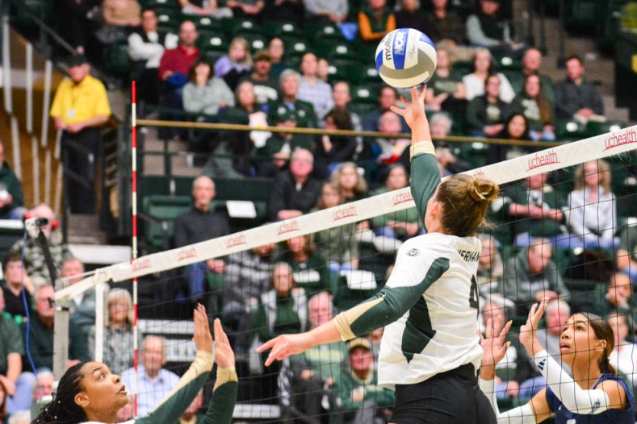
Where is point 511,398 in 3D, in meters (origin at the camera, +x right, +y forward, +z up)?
(1.71, 12.23, -1.66)

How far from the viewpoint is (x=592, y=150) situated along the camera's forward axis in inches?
284

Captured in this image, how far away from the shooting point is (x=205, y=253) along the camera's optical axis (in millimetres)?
8685

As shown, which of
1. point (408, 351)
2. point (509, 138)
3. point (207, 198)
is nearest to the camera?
point (408, 351)

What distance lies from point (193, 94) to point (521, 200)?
3.94m

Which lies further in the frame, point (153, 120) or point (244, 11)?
point (244, 11)

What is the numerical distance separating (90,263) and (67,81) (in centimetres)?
225

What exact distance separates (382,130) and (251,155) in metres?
1.72

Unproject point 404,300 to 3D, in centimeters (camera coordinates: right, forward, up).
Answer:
(34, 546, -35)

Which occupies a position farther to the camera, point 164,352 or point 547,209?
point 547,209

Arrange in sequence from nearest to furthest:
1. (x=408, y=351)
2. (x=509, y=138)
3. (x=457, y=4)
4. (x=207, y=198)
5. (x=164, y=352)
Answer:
(x=408, y=351)
(x=164, y=352)
(x=207, y=198)
(x=509, y=138)
(x=457, y=4)

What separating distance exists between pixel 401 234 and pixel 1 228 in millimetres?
3987

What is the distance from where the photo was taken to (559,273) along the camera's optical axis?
13507 mm

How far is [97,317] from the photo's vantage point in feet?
30.3

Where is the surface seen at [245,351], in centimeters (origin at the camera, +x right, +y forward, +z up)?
(-63, 1192, -119)

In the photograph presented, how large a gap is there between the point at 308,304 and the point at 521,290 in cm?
276

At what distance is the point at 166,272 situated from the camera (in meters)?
13.4

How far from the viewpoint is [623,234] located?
576 inches

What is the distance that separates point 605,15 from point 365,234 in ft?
27.7

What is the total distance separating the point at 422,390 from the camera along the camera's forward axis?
565 cm

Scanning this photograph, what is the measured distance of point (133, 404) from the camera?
9.93 m

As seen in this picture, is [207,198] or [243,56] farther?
[243,56]

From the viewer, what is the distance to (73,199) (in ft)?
52.3
